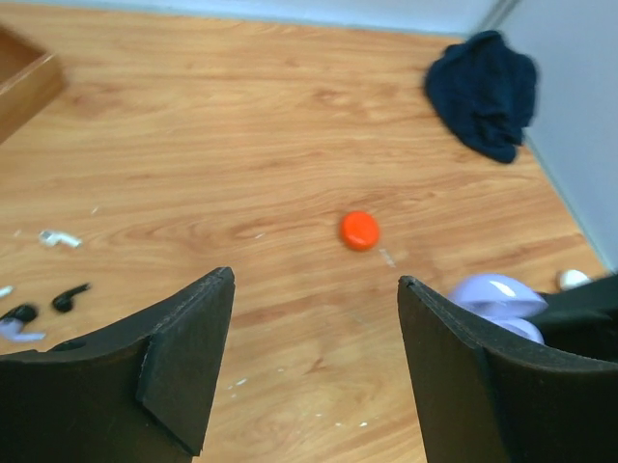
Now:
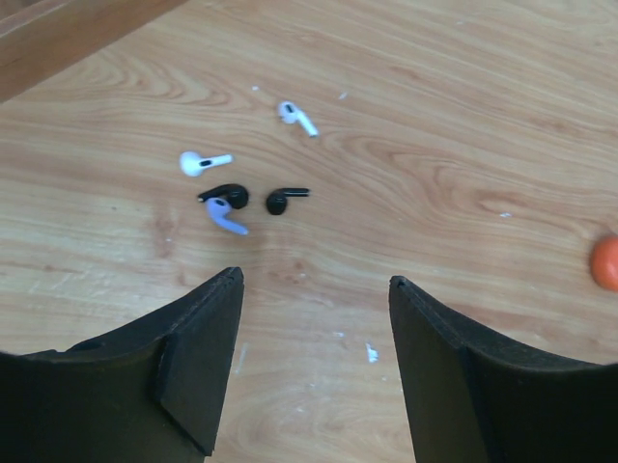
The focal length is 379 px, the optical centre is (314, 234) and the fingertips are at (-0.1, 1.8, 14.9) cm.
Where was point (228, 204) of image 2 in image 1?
[18, 321]
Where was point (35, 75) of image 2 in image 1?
out of view
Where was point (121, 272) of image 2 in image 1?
out of view
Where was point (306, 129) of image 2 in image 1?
[70, 244]
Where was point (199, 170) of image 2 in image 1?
out of view
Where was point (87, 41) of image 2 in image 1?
out of view
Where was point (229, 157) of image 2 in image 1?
[9, 289]
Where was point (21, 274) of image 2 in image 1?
out of view
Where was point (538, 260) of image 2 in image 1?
[301, 254]
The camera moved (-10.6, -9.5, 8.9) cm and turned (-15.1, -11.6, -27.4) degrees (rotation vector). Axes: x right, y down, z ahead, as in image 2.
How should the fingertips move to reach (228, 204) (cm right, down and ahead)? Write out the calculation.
In image 1: (18, 321)
Lens distortion: small
Without the rotation = (18, 321) rotated by (15.1, 11.6, 27.4) degrees = (136, 105)
Shift in y = 105 - 204 = -99 px
Pixels from centre = 105 - 234 = -129 px
Depth = (focal length · move down - pixels from centre · move ahead) / shift = (379 · (-9.5) - (-129) · 8.9) / (-99) = (-3600.5 - (-1148.1)) / (-99) = -2452.4 / (-99) = 24.8 cm
Right of the camera = (x - centre x) · depth / focal length = (228 - 314) · 24.8 / 379 = -5.6 cm
Down from the camera = (y - centre y) · depth / focal length = (204 - 234) · 24.8 / 379 = -2.0 cm
From the fingertips = (right, down, depth) - fingertips = (-5.6, -2.0, 24.8) - (-0.1, 1.8, 14.9) = (-5.5, -3.8, 9.9) cm
Between the fingers? no
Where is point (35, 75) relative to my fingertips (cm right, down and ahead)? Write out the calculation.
In image 1: out of view, so can't triangulate
Depth by eye ≈ 22.1 cm
Right of the camera ≈ -16.6 cm
Down from the camera ≈ -9.5 cm
From the fingertips = (right, down, depth) - fingertips = (-16.6, -9.5, 22.1) - (-0.1, 1.8, 14.9) = (-16.5, -11.3, 7.2) cm
Between the fingers? no
